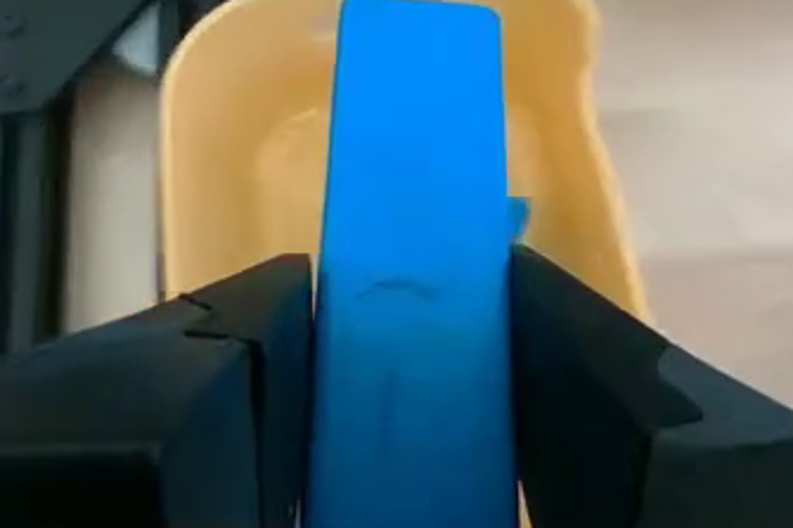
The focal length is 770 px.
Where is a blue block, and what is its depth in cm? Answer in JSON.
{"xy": [415, 467], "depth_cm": 8.7}
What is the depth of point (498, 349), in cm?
9.2
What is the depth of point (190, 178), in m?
0.193
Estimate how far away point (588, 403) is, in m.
0.073
